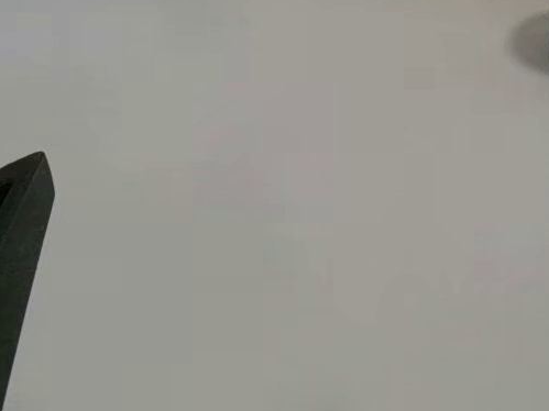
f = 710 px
Between the spot at pixel [216, 70] and the spot at pixel [545, 343], the lens is nearest to the spot at pixel [545, 343].
The distance between the lens and the spot at pixel [485, 309] is 260 millimeters.
In this photo, of the spot at pixel [30, 375] and the spot at pixel [128, 80], the more distant one is the spot at pixel [128, 80].
